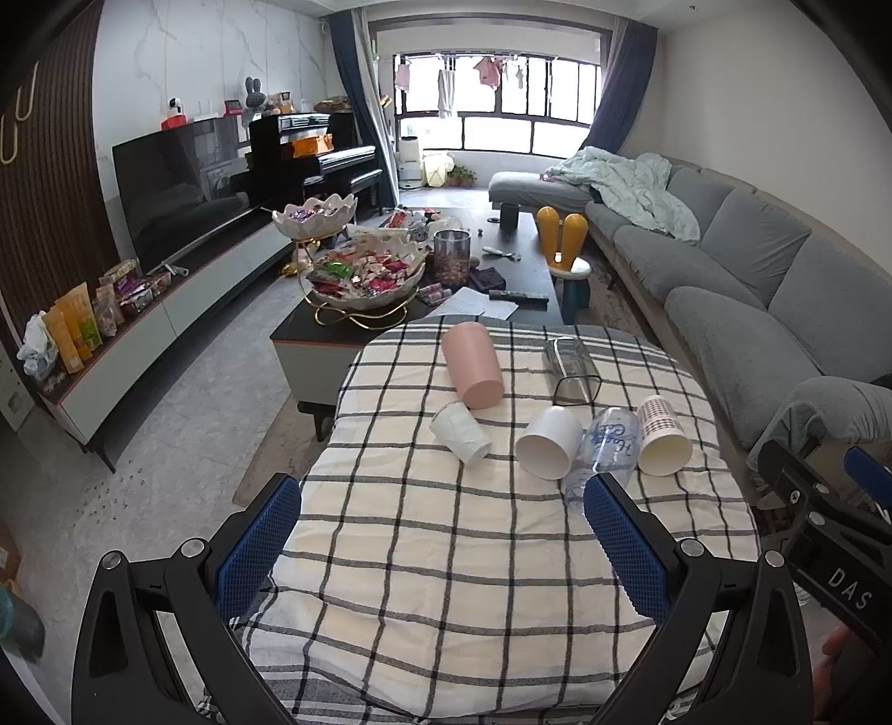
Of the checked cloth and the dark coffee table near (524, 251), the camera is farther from the dark coffee table.
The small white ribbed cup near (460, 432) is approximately 4.5 centimeters in width.
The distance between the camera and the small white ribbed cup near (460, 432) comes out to 37.7 centimeters.
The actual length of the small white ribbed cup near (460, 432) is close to 7.2 centimeters.
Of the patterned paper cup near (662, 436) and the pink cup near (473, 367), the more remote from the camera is the pink cup.
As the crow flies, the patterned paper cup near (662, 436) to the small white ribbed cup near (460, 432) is 23.7 centimeters.
